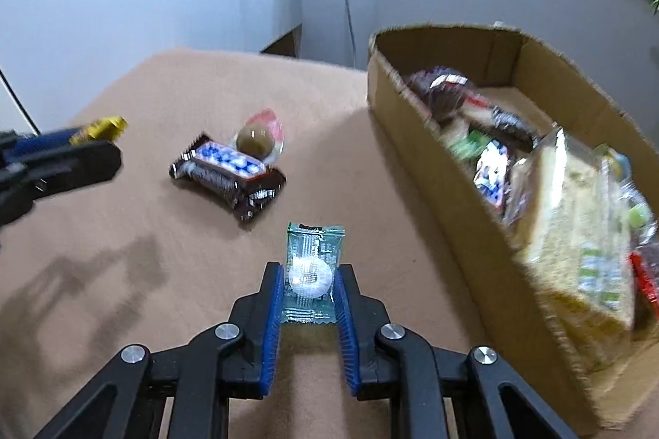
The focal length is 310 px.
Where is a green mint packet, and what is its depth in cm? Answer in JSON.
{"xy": [313, 247], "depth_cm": 13.4}
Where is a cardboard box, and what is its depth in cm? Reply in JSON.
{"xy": [515, 69], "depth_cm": 22.3}
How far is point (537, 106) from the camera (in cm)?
21.1
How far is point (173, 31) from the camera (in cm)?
40.0
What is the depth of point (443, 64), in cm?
21.8
